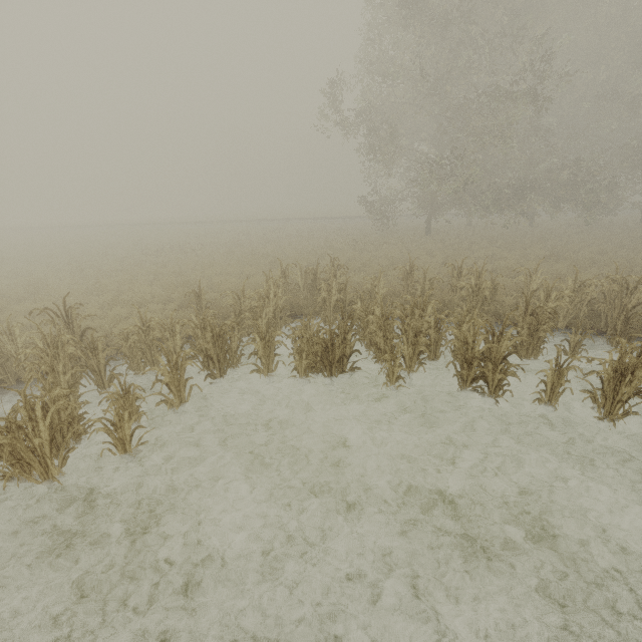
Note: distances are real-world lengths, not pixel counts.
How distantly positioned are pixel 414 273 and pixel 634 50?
71.1ft

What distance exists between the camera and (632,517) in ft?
15.1

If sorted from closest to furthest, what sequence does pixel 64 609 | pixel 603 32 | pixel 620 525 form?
1. pixel 64 609
2. pixel 620 525
3. pixel 603 32

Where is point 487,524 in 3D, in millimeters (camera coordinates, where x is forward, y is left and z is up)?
(4633, -2396, -2932)

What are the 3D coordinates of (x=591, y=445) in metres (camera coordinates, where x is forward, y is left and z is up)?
(5.75, -4.84, -2.24)

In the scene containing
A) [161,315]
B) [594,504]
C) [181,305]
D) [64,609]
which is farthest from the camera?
[181,305]

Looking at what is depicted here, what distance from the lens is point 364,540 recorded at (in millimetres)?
4473

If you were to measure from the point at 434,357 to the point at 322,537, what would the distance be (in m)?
4.94

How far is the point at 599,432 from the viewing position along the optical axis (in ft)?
19.6

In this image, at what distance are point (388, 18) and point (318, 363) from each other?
1965 cm

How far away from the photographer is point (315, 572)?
412 cm

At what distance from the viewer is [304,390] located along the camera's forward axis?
7.64 metres

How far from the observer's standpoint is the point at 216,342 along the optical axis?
7176 mm

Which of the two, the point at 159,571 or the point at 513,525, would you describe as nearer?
the point at 159,571

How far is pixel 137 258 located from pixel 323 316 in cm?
1567

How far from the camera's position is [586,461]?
546 centimetres

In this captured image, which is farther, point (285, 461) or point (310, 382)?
point (310, 382)

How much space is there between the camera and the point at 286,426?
657cm

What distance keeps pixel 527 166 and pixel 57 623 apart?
27.6m

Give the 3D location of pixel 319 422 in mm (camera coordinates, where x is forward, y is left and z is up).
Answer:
(6688, 31, -2121)

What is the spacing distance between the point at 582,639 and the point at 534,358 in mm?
5674

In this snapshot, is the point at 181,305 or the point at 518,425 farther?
the point at 181,305

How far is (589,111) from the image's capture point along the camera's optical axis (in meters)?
22.0
